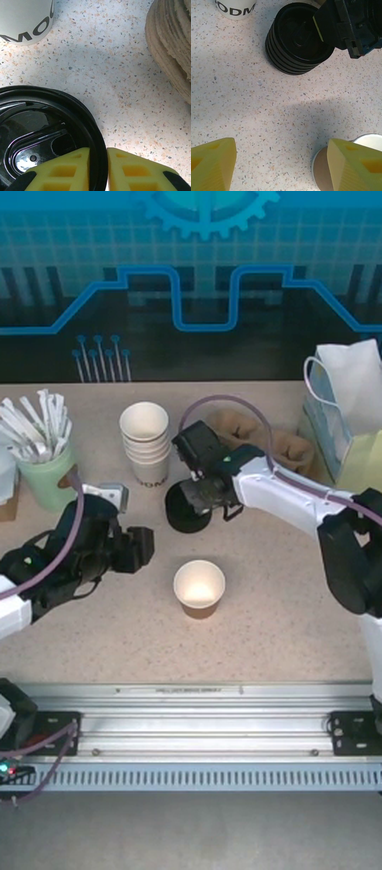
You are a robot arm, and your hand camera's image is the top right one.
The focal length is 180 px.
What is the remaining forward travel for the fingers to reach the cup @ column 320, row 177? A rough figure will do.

7cm more.

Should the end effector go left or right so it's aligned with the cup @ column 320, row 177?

Right.

